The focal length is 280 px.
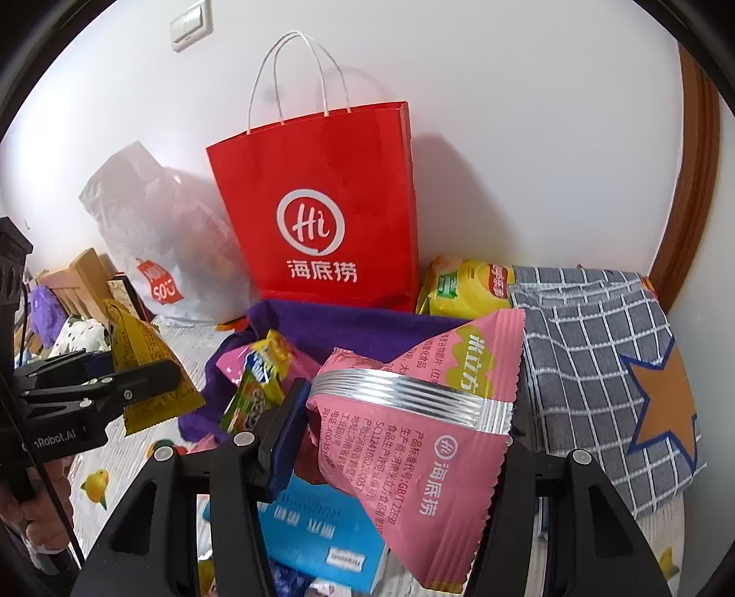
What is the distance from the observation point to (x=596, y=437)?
198 millimetres

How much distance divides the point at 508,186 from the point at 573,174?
10.5cm

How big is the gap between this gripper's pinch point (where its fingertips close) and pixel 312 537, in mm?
137

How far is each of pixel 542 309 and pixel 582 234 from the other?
6.81 inches

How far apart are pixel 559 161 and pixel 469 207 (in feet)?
0.51

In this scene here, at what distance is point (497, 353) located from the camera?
0.08m

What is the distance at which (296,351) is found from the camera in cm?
33.0

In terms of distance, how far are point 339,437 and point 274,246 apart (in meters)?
0.30

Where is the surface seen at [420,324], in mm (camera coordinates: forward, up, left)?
(344, -15, -59)

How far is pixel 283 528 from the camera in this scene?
0.16m

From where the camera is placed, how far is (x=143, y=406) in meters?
0.12

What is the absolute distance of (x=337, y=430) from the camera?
3.13 inches

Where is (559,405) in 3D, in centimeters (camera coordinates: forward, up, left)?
(21.2, -8.7, -17.5)

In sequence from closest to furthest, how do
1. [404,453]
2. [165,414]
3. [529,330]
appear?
[404,453] < [165,414] < [529,330]

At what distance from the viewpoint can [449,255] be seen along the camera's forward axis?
1.339 ft

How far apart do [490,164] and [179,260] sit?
43.8cm

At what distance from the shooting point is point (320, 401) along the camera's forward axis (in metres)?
0.09

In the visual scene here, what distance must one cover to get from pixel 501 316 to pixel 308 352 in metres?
0.31

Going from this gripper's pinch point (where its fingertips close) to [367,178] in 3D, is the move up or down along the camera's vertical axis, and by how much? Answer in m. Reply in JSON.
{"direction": "up", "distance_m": 0.162}

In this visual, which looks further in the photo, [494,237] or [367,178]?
[494,237]

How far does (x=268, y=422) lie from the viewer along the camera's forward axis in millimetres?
86

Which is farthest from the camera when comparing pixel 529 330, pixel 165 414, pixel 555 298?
pixel 555 298

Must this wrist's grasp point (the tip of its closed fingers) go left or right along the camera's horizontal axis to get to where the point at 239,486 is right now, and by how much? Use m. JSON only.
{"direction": "left", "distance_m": 0.035}

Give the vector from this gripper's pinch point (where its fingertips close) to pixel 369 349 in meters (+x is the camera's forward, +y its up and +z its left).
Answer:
(0.222, -0.010, 0.005)

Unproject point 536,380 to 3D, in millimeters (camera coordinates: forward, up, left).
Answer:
(238, -66, -160)

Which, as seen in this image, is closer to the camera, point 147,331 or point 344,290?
point 147,331

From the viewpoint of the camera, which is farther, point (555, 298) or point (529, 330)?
point (555, 298)
